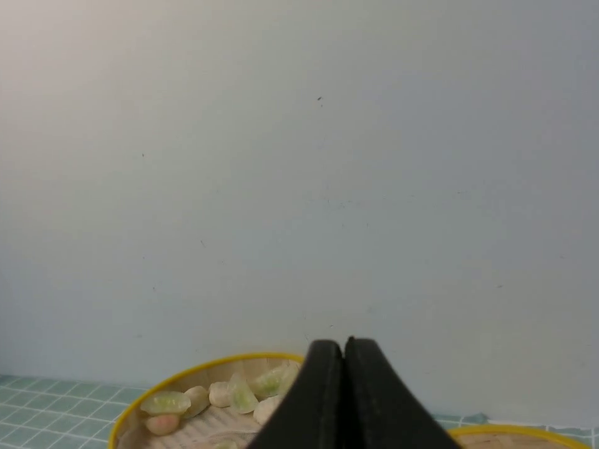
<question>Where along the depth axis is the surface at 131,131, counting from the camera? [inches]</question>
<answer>The depth is 30.8in.</answer>
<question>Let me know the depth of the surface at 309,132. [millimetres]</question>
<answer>I'd estimate 673mm.</answer>
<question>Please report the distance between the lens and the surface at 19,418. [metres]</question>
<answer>That's 0.902m.</answer>
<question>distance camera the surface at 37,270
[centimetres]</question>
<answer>About 94.7cm.</answer>
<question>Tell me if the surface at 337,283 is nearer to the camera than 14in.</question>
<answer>no</answer>
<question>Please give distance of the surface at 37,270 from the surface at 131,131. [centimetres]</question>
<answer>My estimate is 32.7cm.</answer>
